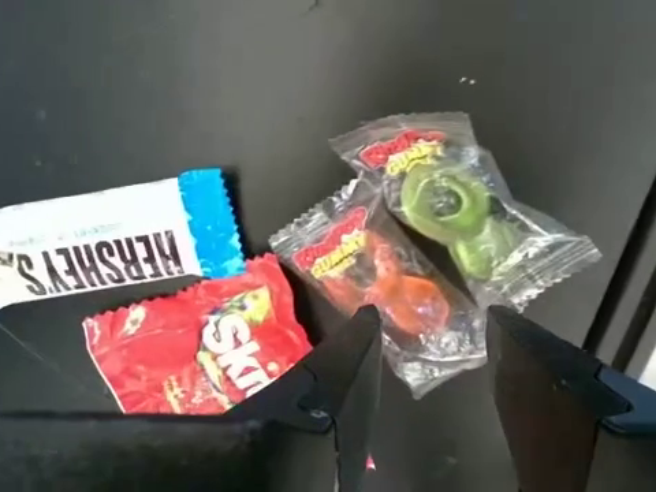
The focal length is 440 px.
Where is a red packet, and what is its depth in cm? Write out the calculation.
Location: (197, 340)
Opposite edges: (106, 382), (295, 315)
Size in pixels = sqrt((295 - 106)**2 + (382 - 315)**2) = 201 px
Real size ~ 6.6 cm
Distance = focal length * real size / size in pixels = 440 * 6.6 / 201 = 14.4 cm
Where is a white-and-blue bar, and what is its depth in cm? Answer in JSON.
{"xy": [81, 260], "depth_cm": 13.2}
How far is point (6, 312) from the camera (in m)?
0.14
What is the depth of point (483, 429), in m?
0.16
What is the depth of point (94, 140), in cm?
13.0
